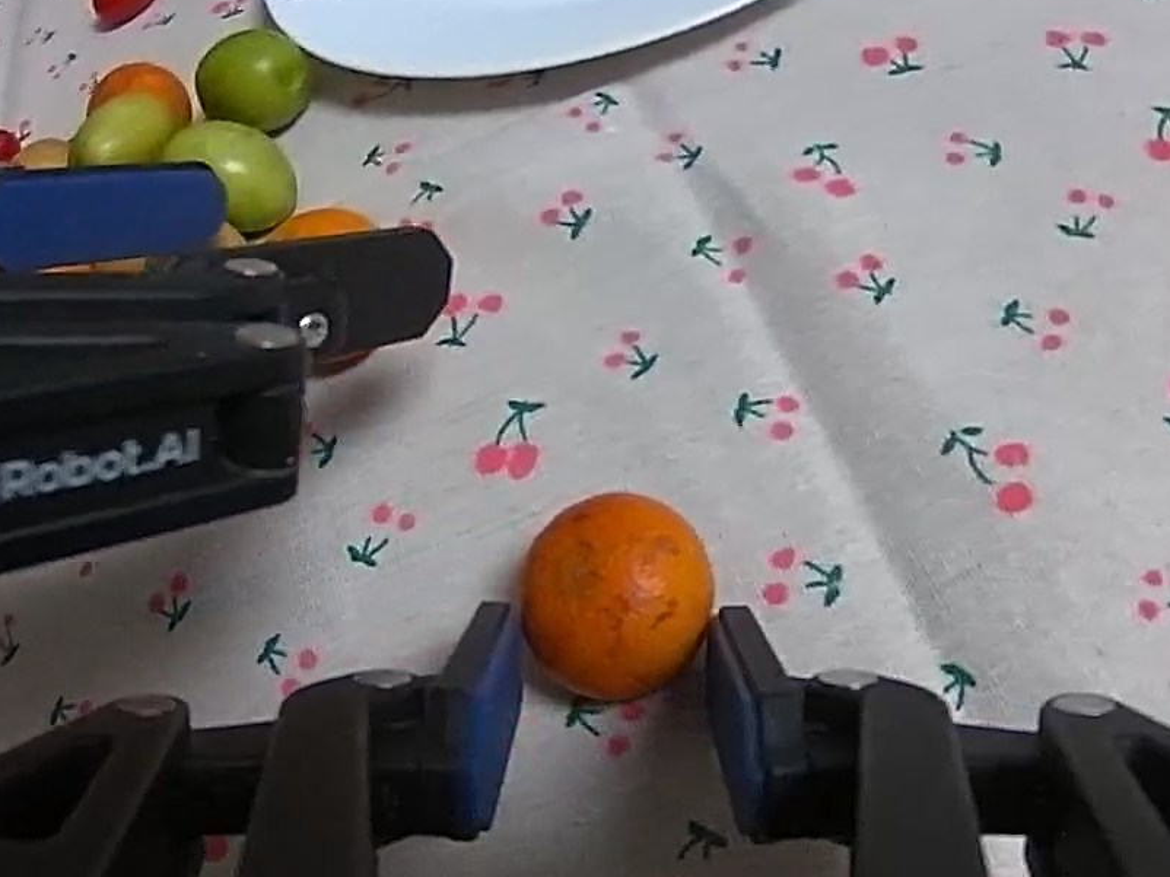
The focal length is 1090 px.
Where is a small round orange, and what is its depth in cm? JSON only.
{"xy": [616, 596], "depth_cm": 14.4}
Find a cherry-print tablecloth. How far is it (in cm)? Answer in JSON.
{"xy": [1138, 301], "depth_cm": 18.8}
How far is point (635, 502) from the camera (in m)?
0.154
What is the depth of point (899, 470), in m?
0.183
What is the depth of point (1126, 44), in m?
0.227
